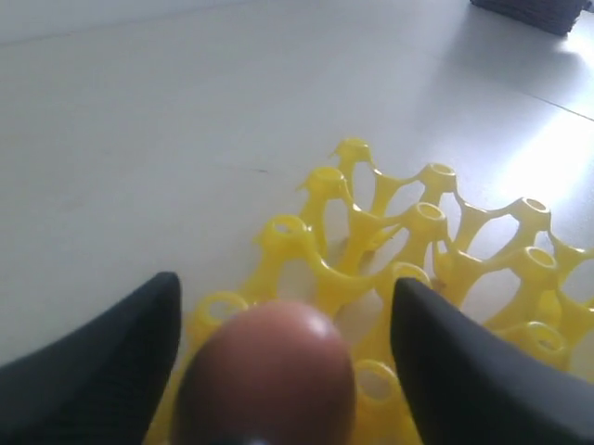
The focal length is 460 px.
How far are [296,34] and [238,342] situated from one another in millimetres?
489

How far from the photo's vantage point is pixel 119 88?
333 millimetres

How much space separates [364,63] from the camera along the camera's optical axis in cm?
51.0

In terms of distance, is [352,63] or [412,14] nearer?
[352,63]

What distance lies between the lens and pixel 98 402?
63 mm

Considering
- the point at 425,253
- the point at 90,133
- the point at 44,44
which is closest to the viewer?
the point at 425,253

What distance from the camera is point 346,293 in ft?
0.61

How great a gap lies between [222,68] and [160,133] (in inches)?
5.25

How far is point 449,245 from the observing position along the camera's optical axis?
22.2 centimetres

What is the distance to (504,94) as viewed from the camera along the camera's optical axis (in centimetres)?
53.5

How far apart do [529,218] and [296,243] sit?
0.436 ft

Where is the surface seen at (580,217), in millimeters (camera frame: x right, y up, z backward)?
(208, -11, -337)

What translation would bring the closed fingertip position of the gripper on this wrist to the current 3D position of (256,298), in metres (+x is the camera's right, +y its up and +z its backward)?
(-0.017, -0.007, -0.067)

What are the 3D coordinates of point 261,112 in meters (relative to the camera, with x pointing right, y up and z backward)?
(-0.026, 0.069, -0.355)

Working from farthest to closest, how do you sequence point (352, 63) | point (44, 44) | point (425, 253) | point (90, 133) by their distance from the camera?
1. point (352, 63)
2. point (44, 44)
3. point (90, 133)
4. point (425, 253)

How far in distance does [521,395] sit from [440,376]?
0.03 metres

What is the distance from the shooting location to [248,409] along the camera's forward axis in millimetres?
94

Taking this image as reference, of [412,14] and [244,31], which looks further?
[412,14]

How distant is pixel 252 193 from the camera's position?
26.8cm

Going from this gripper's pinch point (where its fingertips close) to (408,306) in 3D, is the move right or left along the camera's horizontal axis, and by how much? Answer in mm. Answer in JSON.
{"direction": "right", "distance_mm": 25}

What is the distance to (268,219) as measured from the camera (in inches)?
9.88

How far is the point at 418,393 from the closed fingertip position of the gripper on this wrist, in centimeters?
3.3

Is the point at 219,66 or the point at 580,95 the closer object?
the point at 219,66

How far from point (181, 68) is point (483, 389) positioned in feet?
1.20

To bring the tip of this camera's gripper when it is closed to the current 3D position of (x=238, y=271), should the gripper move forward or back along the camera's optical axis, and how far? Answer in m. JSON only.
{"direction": "forward", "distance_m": 0.095}

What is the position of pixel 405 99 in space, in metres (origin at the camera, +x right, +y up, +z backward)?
(0.107, 0.100, -0.447)

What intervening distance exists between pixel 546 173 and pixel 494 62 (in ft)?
1.05
